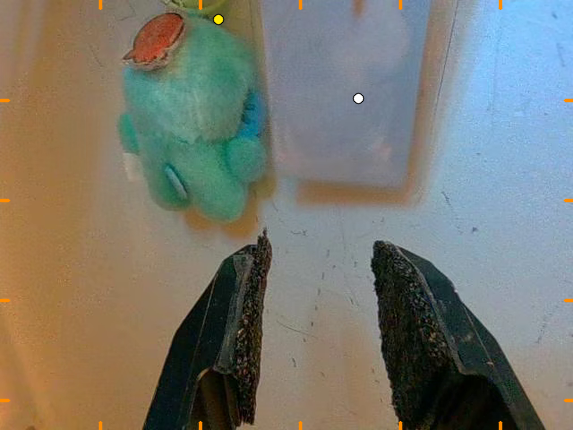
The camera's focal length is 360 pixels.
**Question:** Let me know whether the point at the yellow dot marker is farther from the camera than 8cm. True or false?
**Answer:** true

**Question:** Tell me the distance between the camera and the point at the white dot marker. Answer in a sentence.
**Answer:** Along the camera's viewing axis, the point at the white dot marker is 13.7cm out.

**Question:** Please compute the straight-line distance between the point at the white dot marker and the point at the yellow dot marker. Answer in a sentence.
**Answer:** Going straight from the point at the white dot marker to the point at the yellow dot marker covers 7.6cm.

